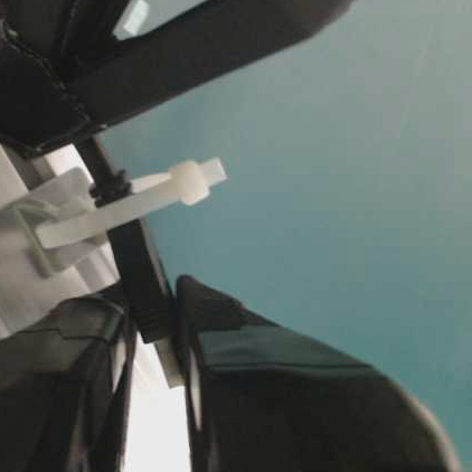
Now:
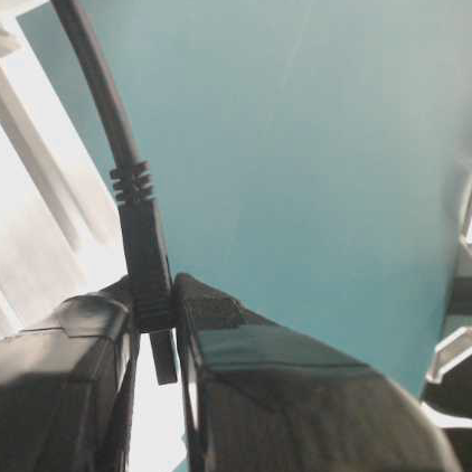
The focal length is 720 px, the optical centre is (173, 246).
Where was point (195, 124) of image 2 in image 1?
[286, 260]
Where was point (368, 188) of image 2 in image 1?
[464, 303]
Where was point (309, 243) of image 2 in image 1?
[405, 368]
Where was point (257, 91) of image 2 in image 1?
[348, 217]
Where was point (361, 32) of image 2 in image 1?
[452, 143]
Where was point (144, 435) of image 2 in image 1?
out of view
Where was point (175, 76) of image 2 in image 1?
[265, 214]
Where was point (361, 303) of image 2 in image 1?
[461, 425]
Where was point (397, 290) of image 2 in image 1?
out of view
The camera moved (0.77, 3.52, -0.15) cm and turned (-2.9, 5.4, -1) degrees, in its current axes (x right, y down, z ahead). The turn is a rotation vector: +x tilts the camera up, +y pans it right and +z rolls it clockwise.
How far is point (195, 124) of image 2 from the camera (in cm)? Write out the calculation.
Match in image 1: (286, 260)
Lens distortion: small
With the camera's turn undone = (286, 260) rotated by (2.9, -5.4, 1) degrees = (217, 225)
Disparity in y = 225 - 124 = 101 px
Pixels from centre = 225 - 246 = -21 px
Depth = (focal length × move down - pixels from centre × move ahead) / disparity = (720 × 3.52 - (-21) × (-0.15)) / 101 = (2534.4 - 3.15) / 101 = 2531.25 / 101 = 25.1 cm
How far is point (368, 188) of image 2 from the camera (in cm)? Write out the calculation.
Match in image 1: (464, 303)
Lens distortion: small
With the camera's turn undone = (464, 303) rotated by (2.9, -5.4, 1) degrees = (386, 269)
Disparity in y = 269 - 188 = 81 px
Pixels from centre = 269 - 246 = 23 px
Depth = (focal length × move down - pixels from centre × move ahead) / disparity = (720 × 3.52 - 23 × (-0.15)) / 81 = (2534.4 - (-3.45)) / 81 = 2537.85 / 81 = 31.3 cm
